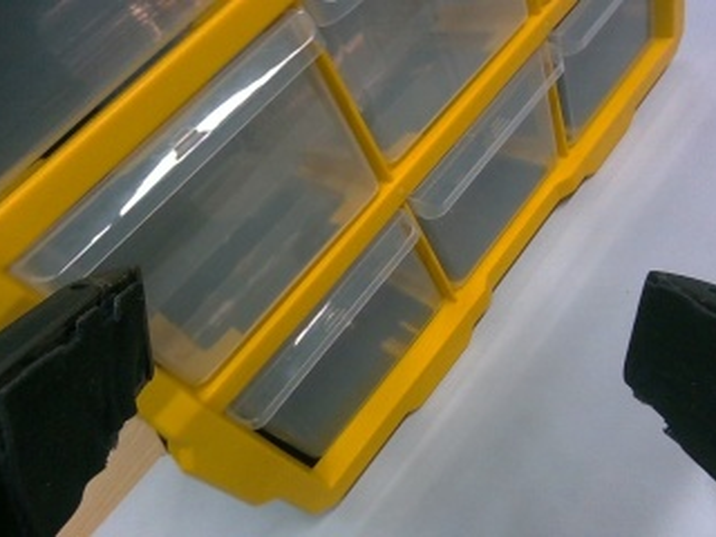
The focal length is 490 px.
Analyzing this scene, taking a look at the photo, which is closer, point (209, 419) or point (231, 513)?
point (209, 419)

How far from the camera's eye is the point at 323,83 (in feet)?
0.580

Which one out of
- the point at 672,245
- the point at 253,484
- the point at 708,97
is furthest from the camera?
the point at 708,97

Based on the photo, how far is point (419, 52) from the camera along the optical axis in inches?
8.12

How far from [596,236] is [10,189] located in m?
0.292

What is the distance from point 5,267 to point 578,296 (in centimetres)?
26.6

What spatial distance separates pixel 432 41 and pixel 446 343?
0.500ft

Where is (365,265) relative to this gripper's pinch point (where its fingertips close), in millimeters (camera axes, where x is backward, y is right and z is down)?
(-101, -3, -9)

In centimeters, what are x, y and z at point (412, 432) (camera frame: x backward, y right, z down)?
(-26.9, 3.0, 9.1)

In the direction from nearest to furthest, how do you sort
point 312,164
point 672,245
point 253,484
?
point 312,164, point 253,484, point 672,245

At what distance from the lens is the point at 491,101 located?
23.8cm

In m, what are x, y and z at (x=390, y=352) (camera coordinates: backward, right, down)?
(-0.262, 0.017, 0.045)

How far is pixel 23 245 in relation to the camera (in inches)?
4.99

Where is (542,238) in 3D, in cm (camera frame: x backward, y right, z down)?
(-31.2, 11.7, -1.9)

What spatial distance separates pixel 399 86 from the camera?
204 millimetres

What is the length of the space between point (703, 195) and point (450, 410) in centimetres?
19.0

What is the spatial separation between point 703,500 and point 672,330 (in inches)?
6.72

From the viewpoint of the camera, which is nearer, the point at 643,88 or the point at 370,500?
the point at 370,500

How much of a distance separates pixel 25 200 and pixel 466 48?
0.190 meters

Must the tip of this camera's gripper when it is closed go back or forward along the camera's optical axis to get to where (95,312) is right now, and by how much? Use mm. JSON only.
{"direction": "back", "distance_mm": 41}

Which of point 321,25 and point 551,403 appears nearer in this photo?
point 321,25

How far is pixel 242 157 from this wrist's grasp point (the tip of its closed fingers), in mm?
82

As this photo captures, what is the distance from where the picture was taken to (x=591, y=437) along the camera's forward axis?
9.11 inches

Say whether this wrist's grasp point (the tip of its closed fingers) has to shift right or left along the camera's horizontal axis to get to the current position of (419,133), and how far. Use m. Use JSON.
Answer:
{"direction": "right", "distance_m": 0.022}

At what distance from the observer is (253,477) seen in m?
0.207

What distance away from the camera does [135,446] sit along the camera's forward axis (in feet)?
1.207

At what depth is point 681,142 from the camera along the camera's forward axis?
31.1 cm
